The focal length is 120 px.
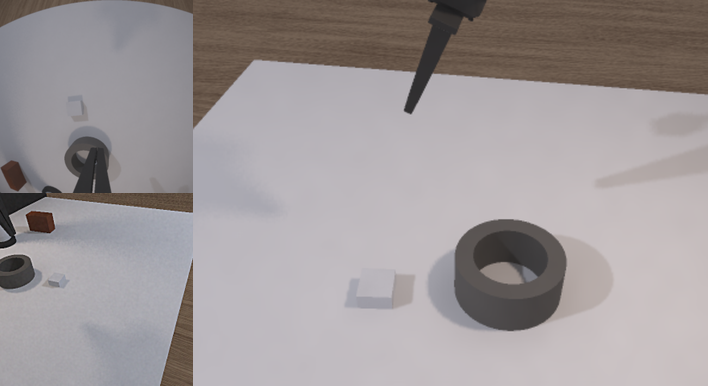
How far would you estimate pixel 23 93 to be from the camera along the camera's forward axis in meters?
0.329

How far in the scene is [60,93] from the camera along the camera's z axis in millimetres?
313

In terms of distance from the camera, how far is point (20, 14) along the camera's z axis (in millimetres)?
1307

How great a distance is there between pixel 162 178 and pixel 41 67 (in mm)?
522

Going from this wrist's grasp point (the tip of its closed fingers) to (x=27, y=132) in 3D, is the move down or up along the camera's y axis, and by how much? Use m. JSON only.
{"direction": "down", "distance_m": 0.059}

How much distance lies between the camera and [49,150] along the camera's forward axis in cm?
32.2

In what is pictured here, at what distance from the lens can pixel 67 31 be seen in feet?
1.011

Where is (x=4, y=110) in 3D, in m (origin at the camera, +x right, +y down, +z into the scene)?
(-0.340, 0.049, 0.342)

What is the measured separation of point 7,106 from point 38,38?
255 mm

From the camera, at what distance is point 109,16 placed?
0.293 meters

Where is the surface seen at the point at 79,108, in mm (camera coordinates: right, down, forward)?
(-42, 28, 288)

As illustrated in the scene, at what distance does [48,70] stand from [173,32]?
15.51 inches

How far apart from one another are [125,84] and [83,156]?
23.4 cm

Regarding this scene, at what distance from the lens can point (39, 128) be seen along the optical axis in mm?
324

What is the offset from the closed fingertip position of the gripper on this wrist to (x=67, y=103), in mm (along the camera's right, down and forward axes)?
(-73, -41, 172)

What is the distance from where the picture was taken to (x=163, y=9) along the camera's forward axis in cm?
27.1

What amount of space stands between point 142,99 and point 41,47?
1.103 ft

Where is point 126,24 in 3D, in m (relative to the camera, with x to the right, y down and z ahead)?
(0.082, -0.207, 0.288)

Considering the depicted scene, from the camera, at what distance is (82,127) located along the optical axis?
307mm

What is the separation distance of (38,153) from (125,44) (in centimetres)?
42.4

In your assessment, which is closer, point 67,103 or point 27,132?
point 67,103
